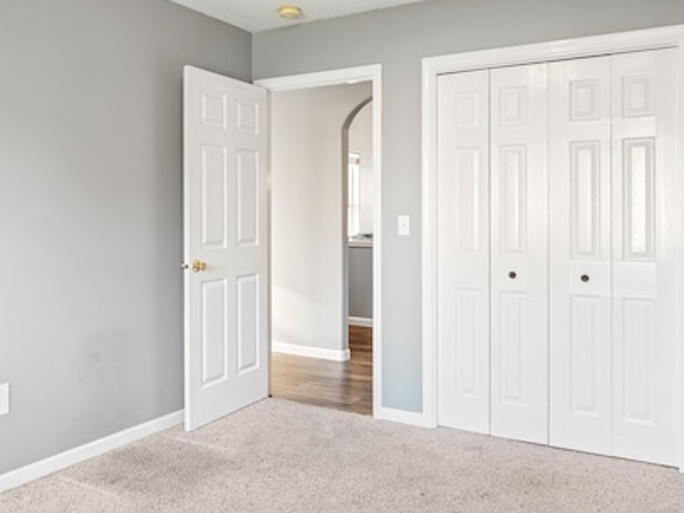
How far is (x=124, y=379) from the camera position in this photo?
338cm

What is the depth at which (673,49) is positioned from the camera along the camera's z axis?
3.12 m

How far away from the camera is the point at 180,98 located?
3.65m

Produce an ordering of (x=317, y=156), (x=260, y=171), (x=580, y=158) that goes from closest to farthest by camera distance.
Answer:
1. (x=580, y=158)
2. (x=260, y=171)
3. (x=317, y=156)

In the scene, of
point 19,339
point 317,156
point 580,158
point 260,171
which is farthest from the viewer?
point 317,156

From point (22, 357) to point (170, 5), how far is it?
2.09 metres

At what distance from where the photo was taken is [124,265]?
11.0ft

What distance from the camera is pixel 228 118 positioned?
378 cm

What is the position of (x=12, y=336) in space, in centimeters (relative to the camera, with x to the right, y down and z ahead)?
(-148, 36, 278)

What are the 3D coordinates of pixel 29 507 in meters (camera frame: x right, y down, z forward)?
(-1.31, 1.05, 2.64)

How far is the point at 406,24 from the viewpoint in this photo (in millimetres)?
3718

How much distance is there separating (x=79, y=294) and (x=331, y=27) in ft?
7.27

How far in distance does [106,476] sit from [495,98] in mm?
2779

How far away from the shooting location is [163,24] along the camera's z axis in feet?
11.5

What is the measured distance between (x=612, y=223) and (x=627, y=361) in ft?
2.26

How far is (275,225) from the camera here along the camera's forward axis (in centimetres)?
585

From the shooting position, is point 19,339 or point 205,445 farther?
point 205,445

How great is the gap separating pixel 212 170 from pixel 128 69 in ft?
2.38

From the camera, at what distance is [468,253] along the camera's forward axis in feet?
12.0

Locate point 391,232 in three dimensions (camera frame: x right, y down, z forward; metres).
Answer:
(0.29, -0.15, 3.85)

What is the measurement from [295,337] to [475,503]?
10.4ft

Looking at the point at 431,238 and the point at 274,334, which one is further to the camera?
the point at 274,334

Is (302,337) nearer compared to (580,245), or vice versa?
(580,245)
